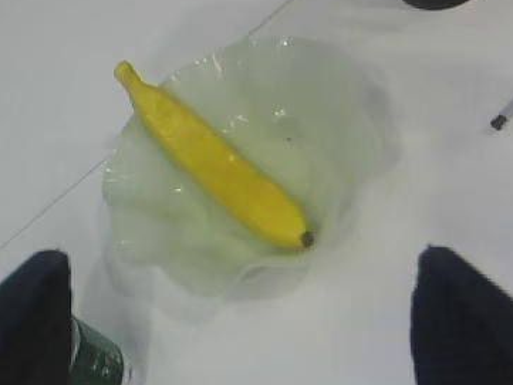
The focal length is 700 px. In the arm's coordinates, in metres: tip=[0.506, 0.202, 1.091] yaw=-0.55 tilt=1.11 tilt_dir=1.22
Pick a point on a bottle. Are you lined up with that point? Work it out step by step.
Bottle: at (95, 372)
Going straight down, the gripper lands: below the image
Offset right in the image ≈ -0.202 m
Offset up in the image ≈ 0.109 m
Image right, in the arm's axes = (cos(yaw), sin(yaw)) = (cos(-0.55), sin(-0.55)) = (0.853, -0.523)
Image up, in the arm's axes = (-sin(yaw), cos(yaw)) = (0.523, 0.853)
Move = offset right × image right + offset up × image up = -0.202 × (0.853, -0.523) + 0.109 × (0.523, 0.853) = (-0.115, 0.199) m
Goal = tip + move = (0.506, 0.202) + (-0.115, 0.199) = (0.391, 0.401) m
Length of the move = √((-0.115)² + 0.199²) = 0.230 m
Lined up (within 0.02 m)? 0.230 ≥ 0.02, so no
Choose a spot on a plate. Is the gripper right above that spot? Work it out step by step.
Plate: at (340, 117)
Going straight down, the gripper lands: below the image
Offset right in the image ≈ -0.034 m
Offset up in the image ≈ 0.290 m
Image right, in the arm's axes = (cos(yaw), sin(yaw)) = (cos(-0.55), sin(-0.55)) = (0.853, -0.523)
Image up, in the arm's axes = (-sin(yaw), cos(yaw)) = (0.523, 0.853)
Move = offset right × image right + offset up × image up = -0.034 × (0.853, -0.523) + 0.290 × (0.523, 0.853) = (0.123, 0.265) m
Goal = tip + move = (0.506, 0.202) + (0.123, 0.265) = (0.629, 0.467) m
Length of the move = √(0.123² + 0.265²) = 0.292 m
Lined up (within 0.02 m)? 0.292 ≥ 0.02, so no
